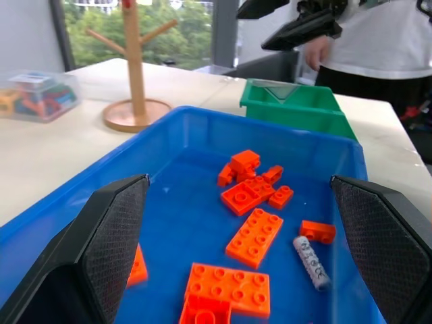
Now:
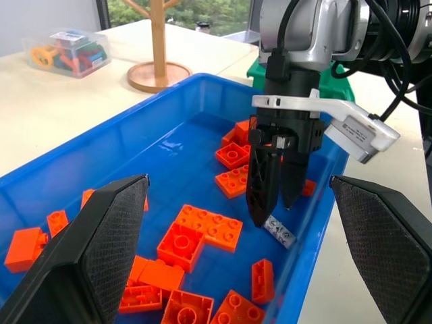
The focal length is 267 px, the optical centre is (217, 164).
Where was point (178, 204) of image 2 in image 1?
[185, 262]
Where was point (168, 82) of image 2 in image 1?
[149, 120]
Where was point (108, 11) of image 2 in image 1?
[72, 52]
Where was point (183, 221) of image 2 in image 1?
[198, 288]
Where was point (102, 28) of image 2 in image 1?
[66, 69]
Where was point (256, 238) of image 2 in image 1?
[287, 294]
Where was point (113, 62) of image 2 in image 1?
[84, 103]
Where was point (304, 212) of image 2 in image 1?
[331, 253]
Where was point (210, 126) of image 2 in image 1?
[204, 163]
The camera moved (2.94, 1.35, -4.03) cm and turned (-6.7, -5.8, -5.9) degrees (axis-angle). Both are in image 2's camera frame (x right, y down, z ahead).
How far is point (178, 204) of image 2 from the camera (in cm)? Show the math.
Same point in image 1: (185, 262)
Lens distortion: small
Without the rotation = (185, 262) rotated by (6.7, 5.8, 5.9) degrees = (205, 225)
Shift in x = 205 - 178 = 27 px
Pixels from centre = 205 - 217 = -12 px
Depth = (focal length * move right - pixels from centre * move ahead) / shift = (267 * 2.94 - (-12) * (-4.03)) / 27 = (784.98 - 48.36) / 27 = 736.62 / 27 = 27.3 cm
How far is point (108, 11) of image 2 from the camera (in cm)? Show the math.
Same point in image 1: (72, 52)
Lens distortion: too large to triangulate
Depth by eye: about 90.1 cm
